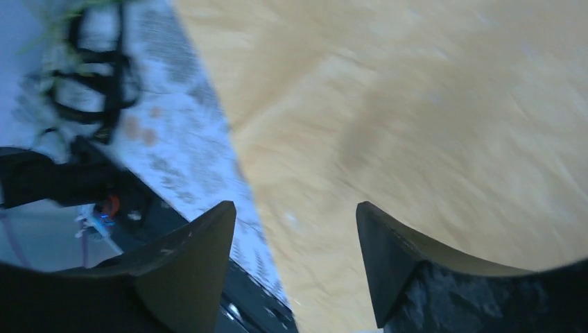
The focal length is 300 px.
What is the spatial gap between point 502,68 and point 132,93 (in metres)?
0.463

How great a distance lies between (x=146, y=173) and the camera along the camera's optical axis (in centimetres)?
44.2

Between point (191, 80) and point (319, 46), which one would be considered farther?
point (191, 80)

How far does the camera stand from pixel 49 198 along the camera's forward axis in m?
0.376

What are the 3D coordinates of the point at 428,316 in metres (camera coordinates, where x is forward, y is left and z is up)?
(0.064, -0.028, -0.032)

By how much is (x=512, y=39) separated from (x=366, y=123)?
14.1 centimetres

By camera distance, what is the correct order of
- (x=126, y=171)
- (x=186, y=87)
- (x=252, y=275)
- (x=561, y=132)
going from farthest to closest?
(x=126, y=171)
(x=186, y=87)
(x=252, y=275)
(x=561, y=132)

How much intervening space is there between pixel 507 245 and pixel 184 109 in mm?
398

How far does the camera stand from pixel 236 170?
0.376 m

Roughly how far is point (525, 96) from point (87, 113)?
1.935ft

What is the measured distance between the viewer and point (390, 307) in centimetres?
9.0

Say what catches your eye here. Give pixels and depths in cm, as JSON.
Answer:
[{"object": "paper", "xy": [416, 104], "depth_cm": 28.8}]

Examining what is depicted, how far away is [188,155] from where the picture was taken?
407 mm

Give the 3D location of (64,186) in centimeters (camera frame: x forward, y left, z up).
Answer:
(38.9, 30.5, -2.1)

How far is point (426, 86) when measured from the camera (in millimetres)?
283

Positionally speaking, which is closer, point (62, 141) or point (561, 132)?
point (561, 132)

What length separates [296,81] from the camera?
0.338m

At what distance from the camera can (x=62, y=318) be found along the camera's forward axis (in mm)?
43
